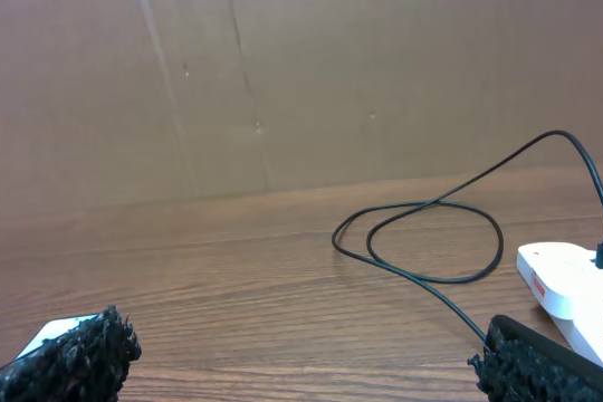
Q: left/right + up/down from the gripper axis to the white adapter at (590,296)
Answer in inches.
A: Right 8.2 in / down 4.1 in.
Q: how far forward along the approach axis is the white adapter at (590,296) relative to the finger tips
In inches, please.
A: Approx. 5.6 in.
